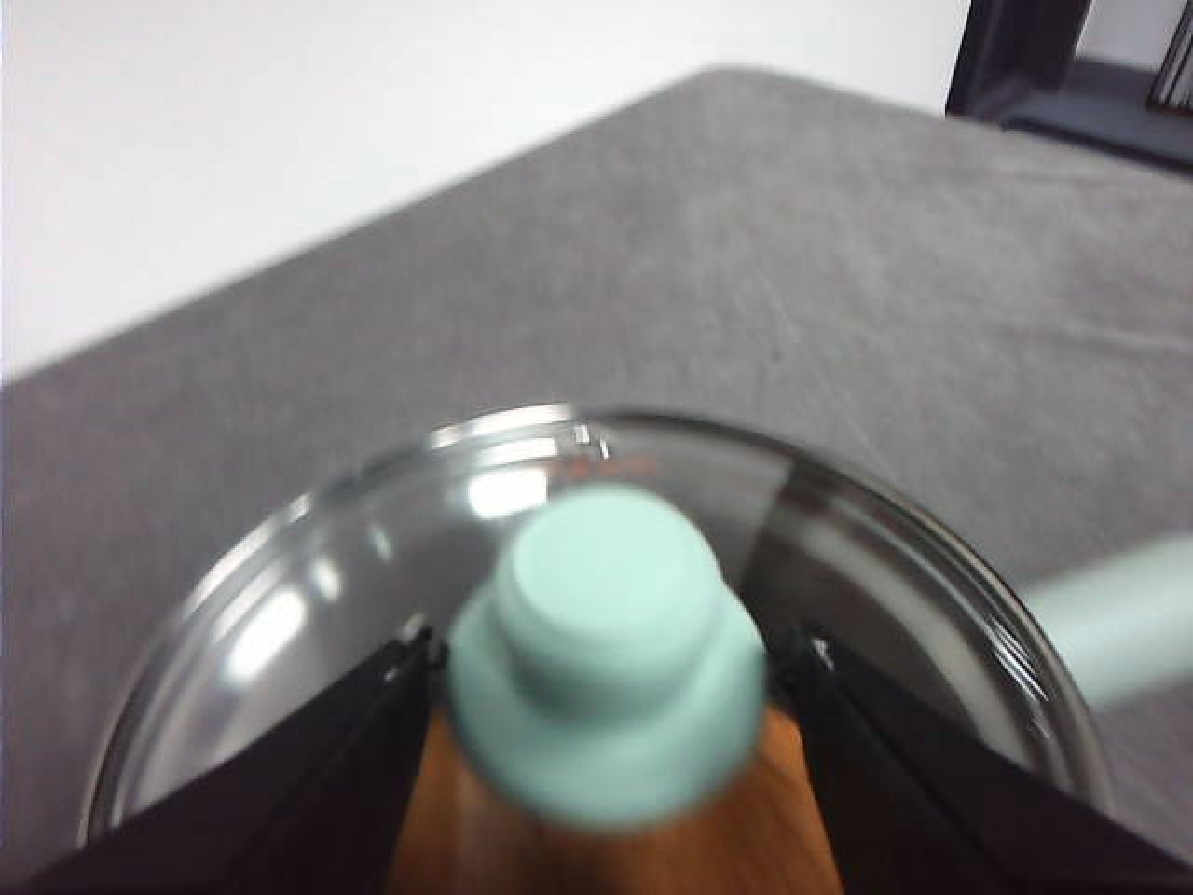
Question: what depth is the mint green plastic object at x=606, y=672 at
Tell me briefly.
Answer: Approximately 10.5 centimetres.

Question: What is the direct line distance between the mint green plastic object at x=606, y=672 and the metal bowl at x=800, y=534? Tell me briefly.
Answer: Best guess: 10.2 centimetres.

